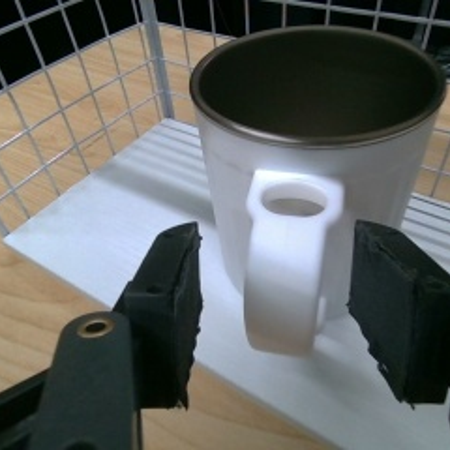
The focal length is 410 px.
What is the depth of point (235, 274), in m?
0.193
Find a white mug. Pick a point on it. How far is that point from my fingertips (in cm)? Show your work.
Where the fingertips would meet: at (275, 248), depth ≈ 11.2 cm
White mug: at (317, 98), depth ≈ 18.6 cm
Forward = object depth - fingertip depth = 18.6 - 11.2 = 7.4 cm
Right of the fingertips ≈ 2.5 cm
Down from the fingertips ≈ -6.4 cm
Straight-line distance = √(forward² + right² + down²) = √(7.4² + 2.5² + (-6.4)²) = 10.1 cm
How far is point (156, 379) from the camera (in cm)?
7.5
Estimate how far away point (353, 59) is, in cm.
17.0
